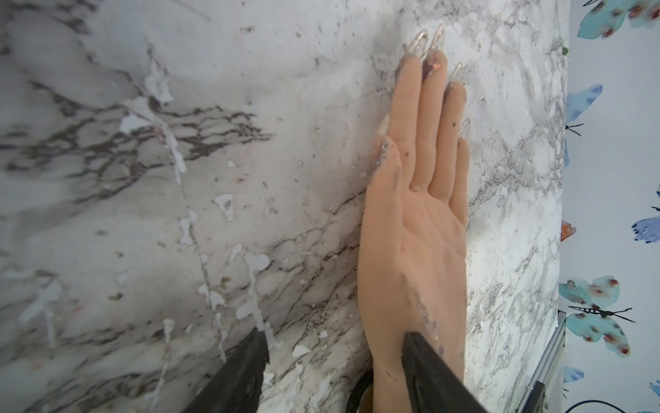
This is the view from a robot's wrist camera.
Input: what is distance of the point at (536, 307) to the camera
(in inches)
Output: 15 in or so.
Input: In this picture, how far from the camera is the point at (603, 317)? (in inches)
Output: Its depth is about 19 in.
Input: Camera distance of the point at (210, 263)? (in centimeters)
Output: 9 cm or so.
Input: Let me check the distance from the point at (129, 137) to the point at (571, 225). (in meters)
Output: The distance is about 0.72 m.
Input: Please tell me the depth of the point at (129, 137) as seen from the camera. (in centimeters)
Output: Its depth is about 7 cm.
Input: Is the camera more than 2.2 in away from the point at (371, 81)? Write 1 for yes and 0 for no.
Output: 1
